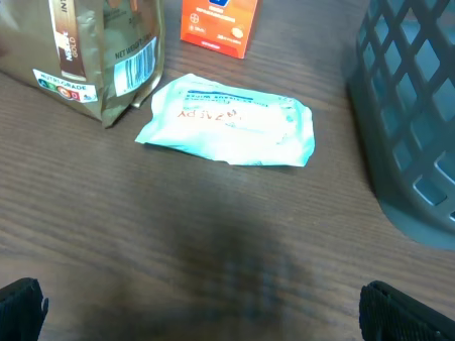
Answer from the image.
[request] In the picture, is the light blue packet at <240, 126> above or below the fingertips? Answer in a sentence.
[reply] In the picture, the light blue packet at <240, 126> is above the fingertips.
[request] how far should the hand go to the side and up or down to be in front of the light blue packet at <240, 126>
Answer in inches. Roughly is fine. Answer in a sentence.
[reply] Slide 1 inch right and 0 inches up.
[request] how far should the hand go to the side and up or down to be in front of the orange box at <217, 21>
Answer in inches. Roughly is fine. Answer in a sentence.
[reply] Slide 1 inch right and 3 inches up.
